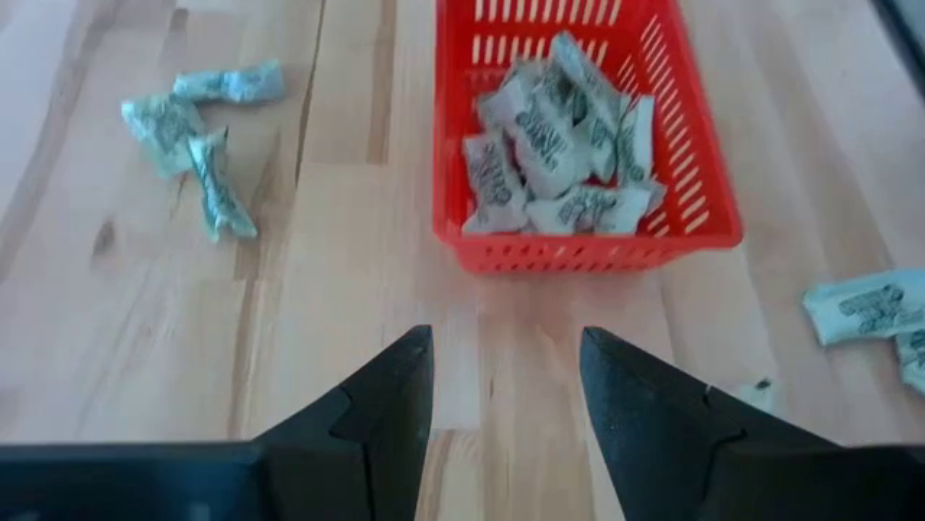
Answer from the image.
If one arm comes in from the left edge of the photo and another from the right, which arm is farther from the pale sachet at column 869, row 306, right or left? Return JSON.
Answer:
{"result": "left"}
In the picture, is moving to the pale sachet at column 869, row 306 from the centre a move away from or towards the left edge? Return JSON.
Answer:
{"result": "away from"}
